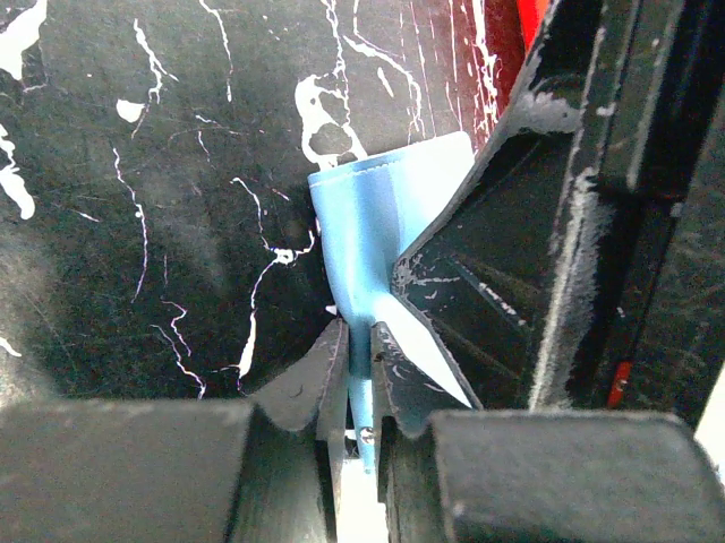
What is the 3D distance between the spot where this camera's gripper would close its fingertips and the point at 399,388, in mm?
61

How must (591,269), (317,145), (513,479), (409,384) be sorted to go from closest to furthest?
(513,479) → (591,269) → (409,384) → (317,145)

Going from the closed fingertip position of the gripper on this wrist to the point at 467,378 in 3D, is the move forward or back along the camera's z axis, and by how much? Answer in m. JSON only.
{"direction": "back", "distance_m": 0.042}

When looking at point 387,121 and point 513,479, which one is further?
point 387,121

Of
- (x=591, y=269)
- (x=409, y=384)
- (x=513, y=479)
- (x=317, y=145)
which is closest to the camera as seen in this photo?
(x=513, y=479)

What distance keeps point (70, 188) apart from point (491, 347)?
4.28 inches

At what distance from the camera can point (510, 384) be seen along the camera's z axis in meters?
0.099

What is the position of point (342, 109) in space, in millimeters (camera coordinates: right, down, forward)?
(-7, -58, 153)

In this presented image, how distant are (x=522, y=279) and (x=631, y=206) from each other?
33mm

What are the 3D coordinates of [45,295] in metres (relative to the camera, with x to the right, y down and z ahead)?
(-0.075, 0.005, 0.103)

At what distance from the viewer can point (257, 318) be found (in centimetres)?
13.5

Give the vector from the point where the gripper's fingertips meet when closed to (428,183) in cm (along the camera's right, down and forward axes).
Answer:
(2.4, -5.1, 0.1)

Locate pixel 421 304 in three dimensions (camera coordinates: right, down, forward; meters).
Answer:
(0.017, 0.009, 0.133)

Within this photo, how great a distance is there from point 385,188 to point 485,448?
4.53 inches

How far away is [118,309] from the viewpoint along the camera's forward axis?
0.367 feet

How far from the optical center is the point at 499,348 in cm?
10.5

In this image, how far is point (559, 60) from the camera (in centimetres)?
7.2

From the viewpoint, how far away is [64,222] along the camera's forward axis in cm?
10.5

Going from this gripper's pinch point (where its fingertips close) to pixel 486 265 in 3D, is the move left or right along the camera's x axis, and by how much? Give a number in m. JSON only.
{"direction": "right", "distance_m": 0.032}

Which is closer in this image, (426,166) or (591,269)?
(591,269)

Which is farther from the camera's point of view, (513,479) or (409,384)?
(409,384)

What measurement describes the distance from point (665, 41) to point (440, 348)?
8.6 centimetres

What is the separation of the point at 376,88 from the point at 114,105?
0.089 meters

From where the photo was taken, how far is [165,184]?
11.8 cm

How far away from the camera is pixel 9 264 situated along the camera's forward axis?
9.9 cm

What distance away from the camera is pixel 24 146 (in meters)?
0.100
